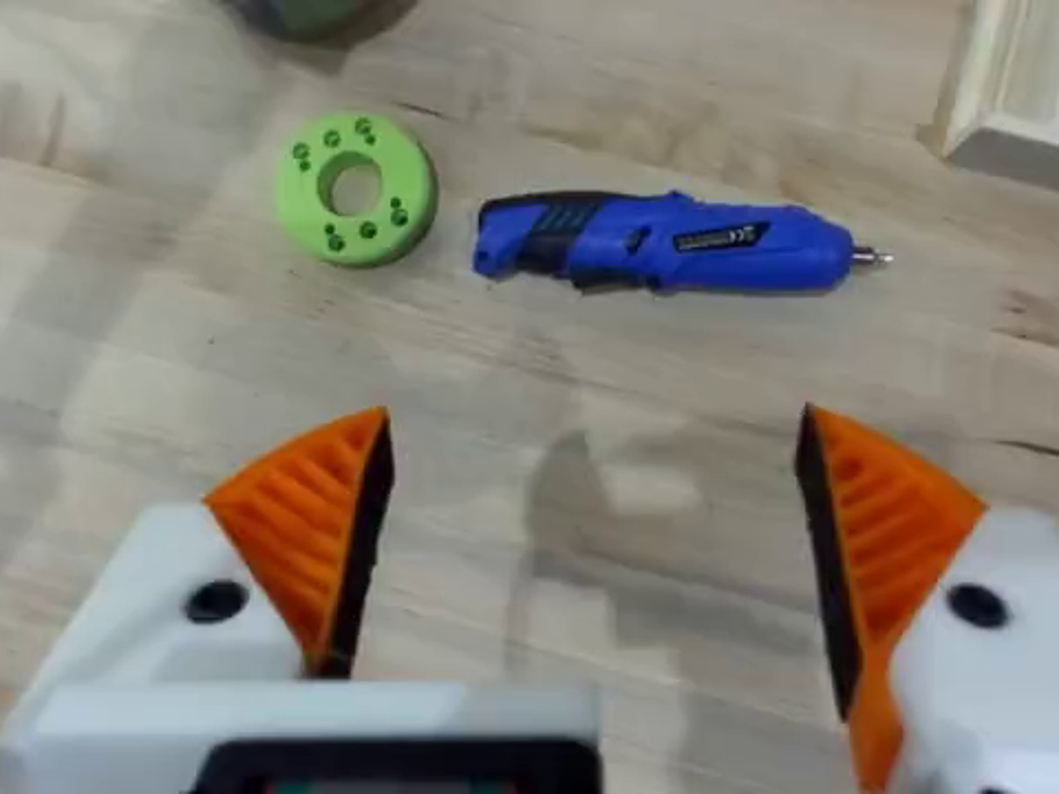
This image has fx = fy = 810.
object width the green disc (centimetres): 9.0
